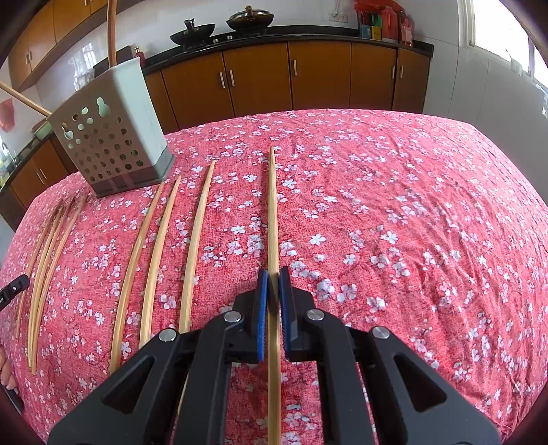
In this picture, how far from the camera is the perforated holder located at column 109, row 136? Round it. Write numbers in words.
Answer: Six inches.
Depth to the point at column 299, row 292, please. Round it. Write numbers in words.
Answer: Four inches.
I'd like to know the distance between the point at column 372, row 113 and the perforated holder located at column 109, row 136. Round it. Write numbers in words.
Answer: Fifteen inches.
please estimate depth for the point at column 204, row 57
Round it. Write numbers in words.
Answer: Thirty-five inches.
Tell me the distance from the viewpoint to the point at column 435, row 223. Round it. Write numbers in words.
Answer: Six inches.
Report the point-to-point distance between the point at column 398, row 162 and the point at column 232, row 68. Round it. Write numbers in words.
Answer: Forty-eight inches.
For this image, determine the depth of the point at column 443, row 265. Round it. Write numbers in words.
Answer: Five inches.
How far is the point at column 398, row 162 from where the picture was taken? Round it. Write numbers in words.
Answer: Eight inches.
